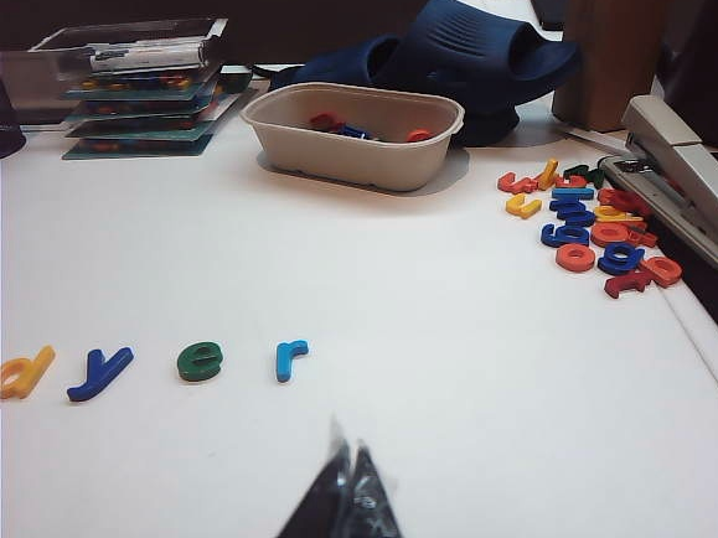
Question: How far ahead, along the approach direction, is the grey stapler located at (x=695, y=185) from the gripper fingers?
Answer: 11.2in along the approach axis.

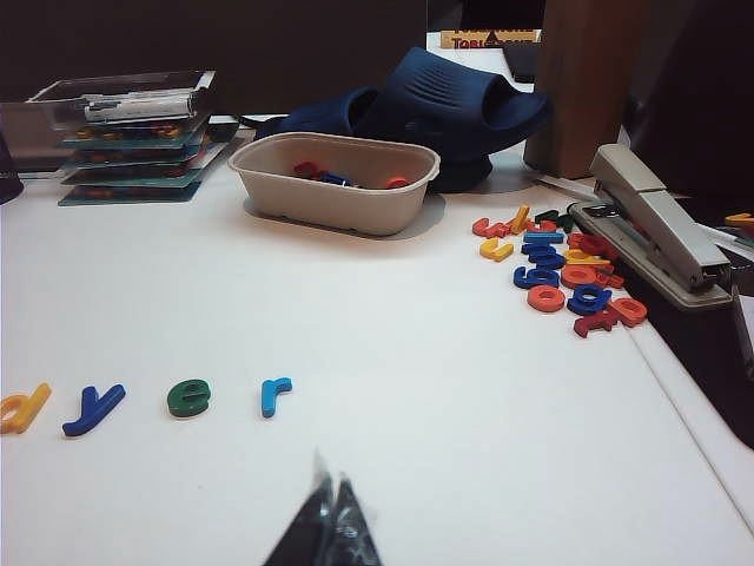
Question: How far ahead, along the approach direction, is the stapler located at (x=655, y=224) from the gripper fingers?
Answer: 11.3in along the approach axis.

